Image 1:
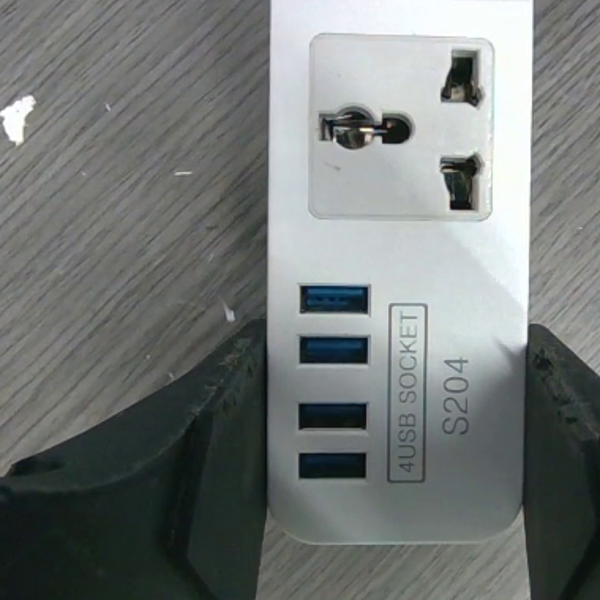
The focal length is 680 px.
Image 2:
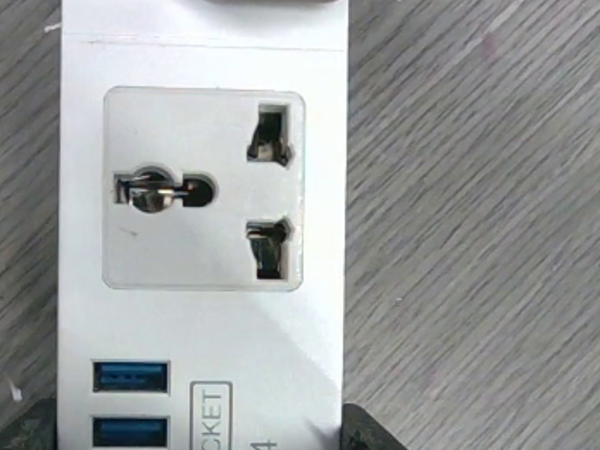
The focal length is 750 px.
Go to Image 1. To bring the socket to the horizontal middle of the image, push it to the left.
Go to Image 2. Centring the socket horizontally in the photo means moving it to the right.
